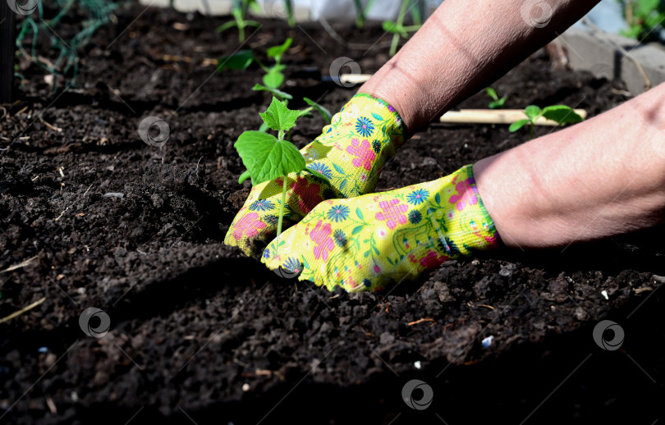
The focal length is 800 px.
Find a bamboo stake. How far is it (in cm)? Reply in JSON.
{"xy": [469, 113], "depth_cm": 95.6}
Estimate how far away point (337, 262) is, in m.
0.654
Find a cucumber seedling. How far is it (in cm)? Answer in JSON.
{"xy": [272, 151], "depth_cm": 65.0}
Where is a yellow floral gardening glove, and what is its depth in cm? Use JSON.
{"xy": [386, 234], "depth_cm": 65.6}
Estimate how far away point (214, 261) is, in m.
0.643
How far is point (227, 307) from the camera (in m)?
0.620
